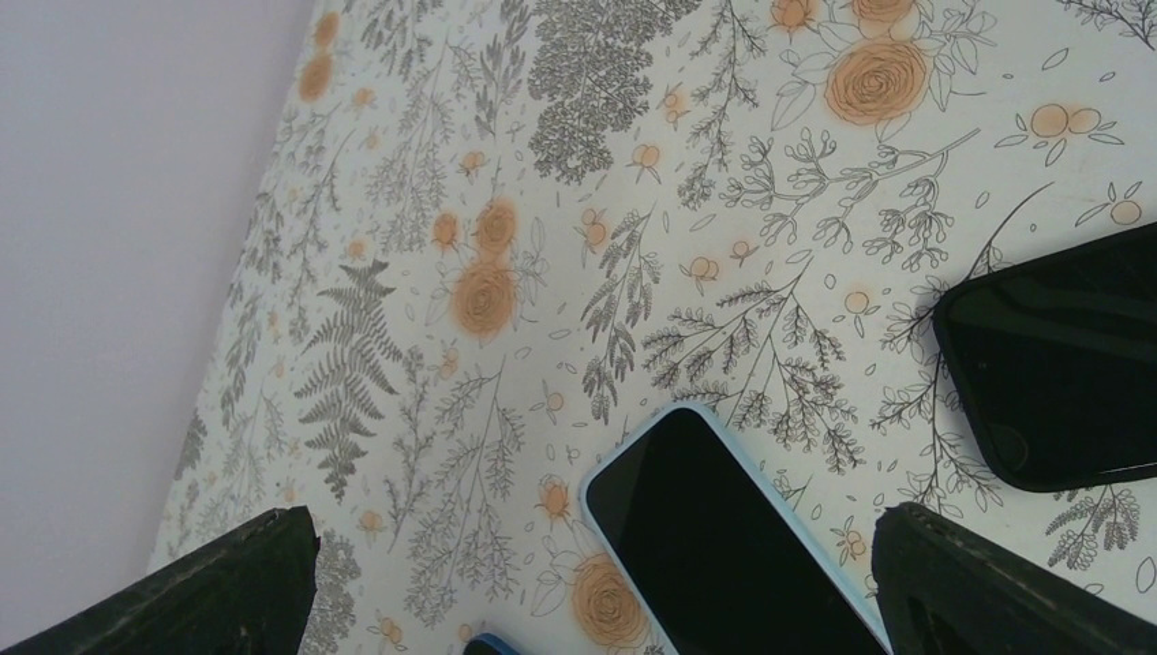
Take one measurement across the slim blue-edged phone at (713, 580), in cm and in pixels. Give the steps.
Actual size ≈ 7.3 cm
Edge pixels: (660, 624), (794, 514)
Size in pixels = √((794 - 660)² + (624 - 514)²) = 173 px
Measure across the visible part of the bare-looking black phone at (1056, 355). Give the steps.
Actual size ≈ 7.7 cm
Edge pixels: (1042, 258), (1076, 487)
Size in pixels = √((1076 - 1042)² + (487 - 258)²) = 232 px
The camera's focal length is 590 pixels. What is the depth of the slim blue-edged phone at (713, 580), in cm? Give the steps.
Distance from the camera = focal length · actual size / size in pixels = 590 · 7.3 / 173 = 24.9 cm
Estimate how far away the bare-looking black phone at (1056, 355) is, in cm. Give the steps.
Distance from the camera = focal length · actual size / size in pixels = 590 · 7.7 / 232 = 19.6 cm
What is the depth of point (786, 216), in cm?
26.0
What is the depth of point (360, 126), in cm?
42.1
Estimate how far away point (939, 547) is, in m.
0.076
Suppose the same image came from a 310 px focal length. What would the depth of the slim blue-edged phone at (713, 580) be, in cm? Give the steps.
Distance from the camera = focal length · actual size / size in pixels = 310 · 7.3 / 173 = 13.1 cm
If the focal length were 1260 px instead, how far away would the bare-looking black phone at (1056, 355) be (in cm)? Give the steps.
Distance from the camera = focal length · actual size / size in pixels = 1260 · 7.7 / 232 = 41.8 cm
